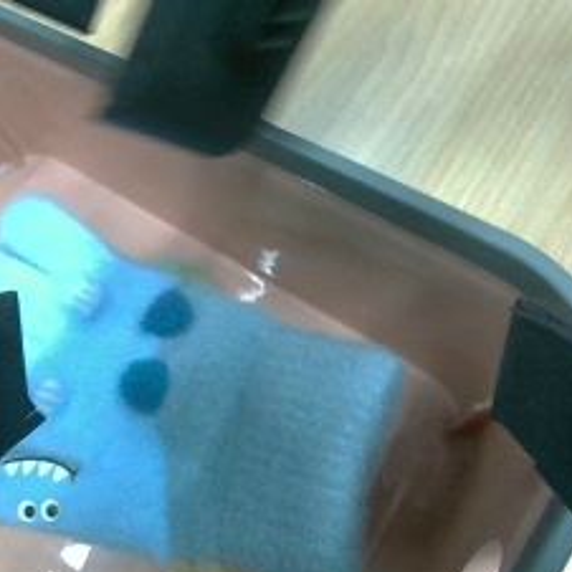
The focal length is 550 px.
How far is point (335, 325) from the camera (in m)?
0.208
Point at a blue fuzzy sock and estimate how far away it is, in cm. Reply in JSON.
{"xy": [201, 454], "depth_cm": 13.3}
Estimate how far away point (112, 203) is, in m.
0.252
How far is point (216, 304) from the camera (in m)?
0.147
